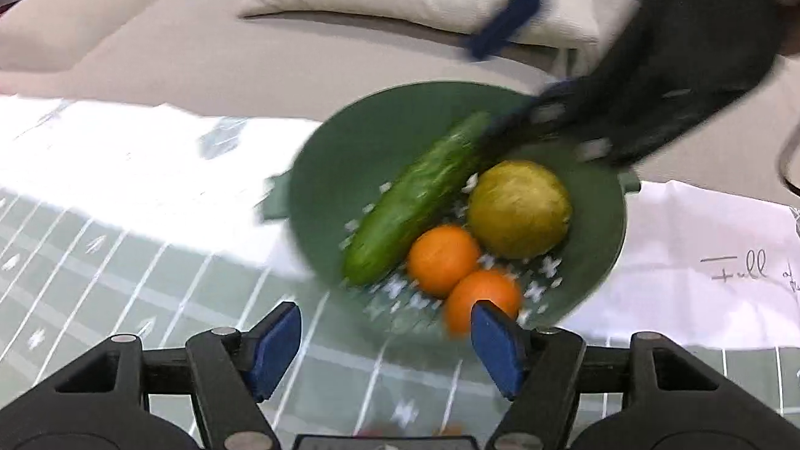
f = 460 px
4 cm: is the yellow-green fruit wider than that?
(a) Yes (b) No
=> (a)
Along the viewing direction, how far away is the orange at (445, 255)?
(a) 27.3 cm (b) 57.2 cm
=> (a)
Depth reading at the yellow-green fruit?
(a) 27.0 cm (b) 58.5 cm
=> (a)
